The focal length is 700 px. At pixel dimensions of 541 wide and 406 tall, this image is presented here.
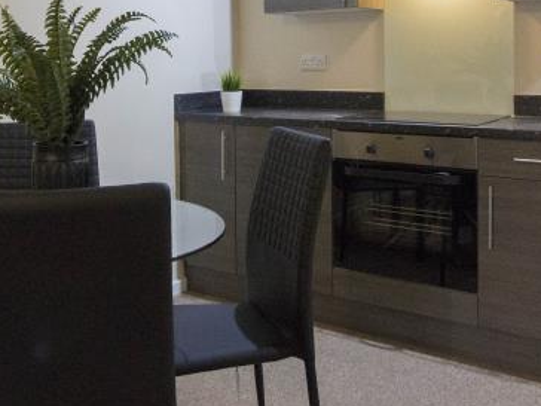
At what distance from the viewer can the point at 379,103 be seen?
3907 mm

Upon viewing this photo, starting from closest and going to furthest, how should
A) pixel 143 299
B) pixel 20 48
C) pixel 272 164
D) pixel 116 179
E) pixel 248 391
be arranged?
pixel 143 299 → pixel 20 48 → pixel 272 164 → pixel 248 391 → pixel 116 179

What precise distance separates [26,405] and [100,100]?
2168 millimetres

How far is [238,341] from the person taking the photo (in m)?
2.04

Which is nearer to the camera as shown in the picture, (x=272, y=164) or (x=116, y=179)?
(x=272, y=164)

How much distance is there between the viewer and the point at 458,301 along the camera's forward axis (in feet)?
10.4

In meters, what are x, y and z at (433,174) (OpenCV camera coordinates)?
(0.67, -0.14, 3.09)

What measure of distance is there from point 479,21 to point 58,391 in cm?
290

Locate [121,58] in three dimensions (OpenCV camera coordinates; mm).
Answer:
(-392, -376, 1748)

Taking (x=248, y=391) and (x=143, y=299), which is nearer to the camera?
(x=143, y=299)

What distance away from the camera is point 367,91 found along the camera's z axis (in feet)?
12.9

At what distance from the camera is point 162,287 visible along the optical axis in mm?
1352

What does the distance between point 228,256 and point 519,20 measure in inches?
73.2

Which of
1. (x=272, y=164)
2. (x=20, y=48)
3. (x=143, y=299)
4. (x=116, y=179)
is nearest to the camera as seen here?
(x=143, y=299)

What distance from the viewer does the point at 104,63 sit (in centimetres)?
174

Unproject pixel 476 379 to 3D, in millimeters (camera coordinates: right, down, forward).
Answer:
(794, 675, 3070)

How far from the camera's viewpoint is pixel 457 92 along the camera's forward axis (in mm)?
3648

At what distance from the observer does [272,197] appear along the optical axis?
227 centimetres

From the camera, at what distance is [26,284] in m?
1.25

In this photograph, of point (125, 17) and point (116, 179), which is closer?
point (125, 17)

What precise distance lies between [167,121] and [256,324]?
1.86 metres

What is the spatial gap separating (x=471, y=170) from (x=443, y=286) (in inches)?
20.5

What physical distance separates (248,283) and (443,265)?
44.2 inches
